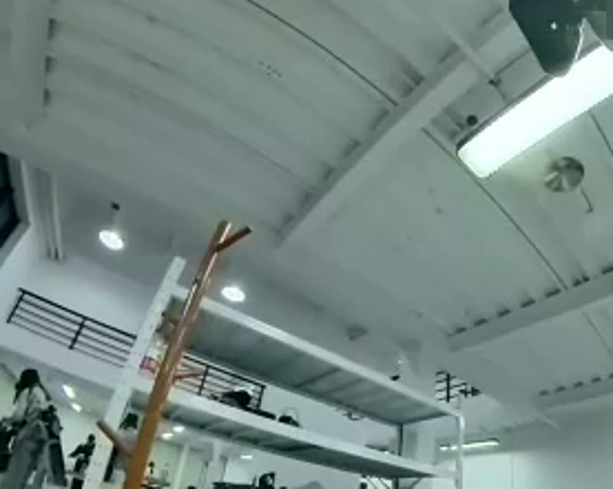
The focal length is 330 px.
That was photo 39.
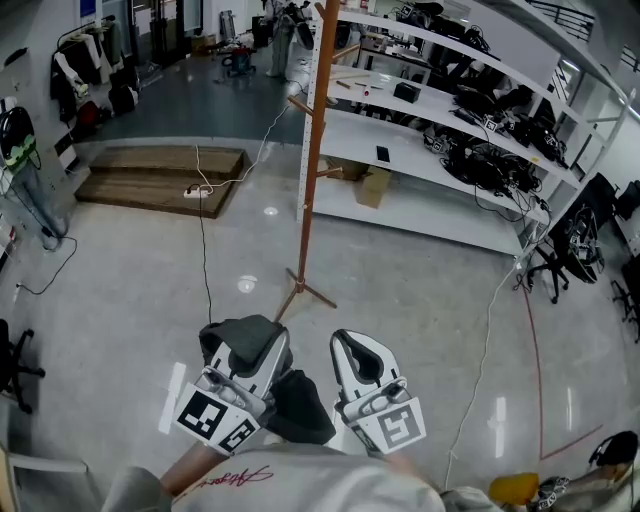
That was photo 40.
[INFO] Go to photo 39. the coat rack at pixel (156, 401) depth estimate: 0.55 m
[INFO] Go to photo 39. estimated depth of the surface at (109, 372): 5.91 m
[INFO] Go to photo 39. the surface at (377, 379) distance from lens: 1.70 m
